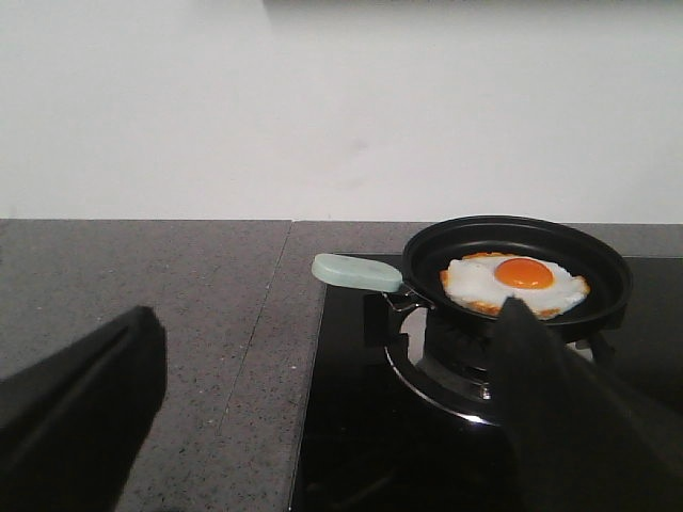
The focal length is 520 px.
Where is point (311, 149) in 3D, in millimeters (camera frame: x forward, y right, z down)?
(650, -39, -103)

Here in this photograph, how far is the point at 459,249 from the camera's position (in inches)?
18.23

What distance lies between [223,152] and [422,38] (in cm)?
27.3

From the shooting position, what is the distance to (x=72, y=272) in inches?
22.94

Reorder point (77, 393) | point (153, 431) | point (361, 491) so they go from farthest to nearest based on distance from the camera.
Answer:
point (153, 431) → point (361, 491) → point (77, 393)

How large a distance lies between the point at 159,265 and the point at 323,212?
0.707ft

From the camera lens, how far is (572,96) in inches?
23.75

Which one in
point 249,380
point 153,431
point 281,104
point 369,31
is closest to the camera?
point 153,431

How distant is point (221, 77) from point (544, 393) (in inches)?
23.24

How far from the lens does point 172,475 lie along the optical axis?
34.0cm

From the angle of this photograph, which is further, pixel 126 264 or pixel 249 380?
pixel 126 264

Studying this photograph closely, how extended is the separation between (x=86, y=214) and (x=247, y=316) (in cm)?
34.4

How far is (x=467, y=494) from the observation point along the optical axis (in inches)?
12.52

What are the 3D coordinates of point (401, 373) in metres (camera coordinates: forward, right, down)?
(0.404, 0.046, 0.109)

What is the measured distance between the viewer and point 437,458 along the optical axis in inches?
13.46

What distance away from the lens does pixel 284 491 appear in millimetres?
326

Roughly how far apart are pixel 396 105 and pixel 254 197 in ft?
0.71

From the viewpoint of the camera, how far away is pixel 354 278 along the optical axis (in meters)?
0.34

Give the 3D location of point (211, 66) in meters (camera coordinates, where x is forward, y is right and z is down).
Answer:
(0.607, -0.151, -0.191)

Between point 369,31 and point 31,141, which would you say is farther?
point 31,141

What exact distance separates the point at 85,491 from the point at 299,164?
1.959ft

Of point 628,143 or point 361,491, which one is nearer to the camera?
point 361,491

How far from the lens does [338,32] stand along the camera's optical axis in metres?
0.58
